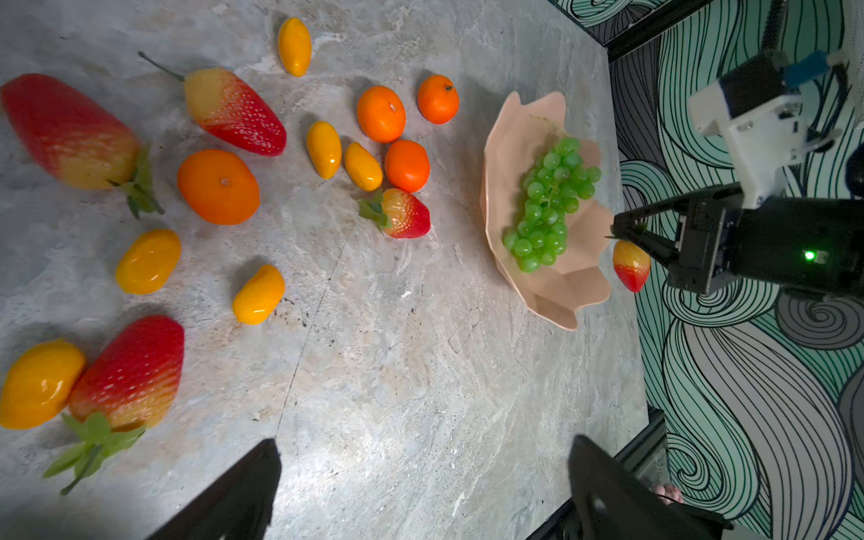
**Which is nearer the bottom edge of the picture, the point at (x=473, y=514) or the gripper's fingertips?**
the point at (x=473, y=514)

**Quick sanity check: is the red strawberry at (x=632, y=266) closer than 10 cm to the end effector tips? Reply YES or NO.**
NO

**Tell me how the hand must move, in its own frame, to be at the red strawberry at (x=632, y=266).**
right by 20.4 cm, down by 3.9 cm and forward by 20.8 cm

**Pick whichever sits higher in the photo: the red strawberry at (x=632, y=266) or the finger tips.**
the red strawberry at (x=632, y=266)

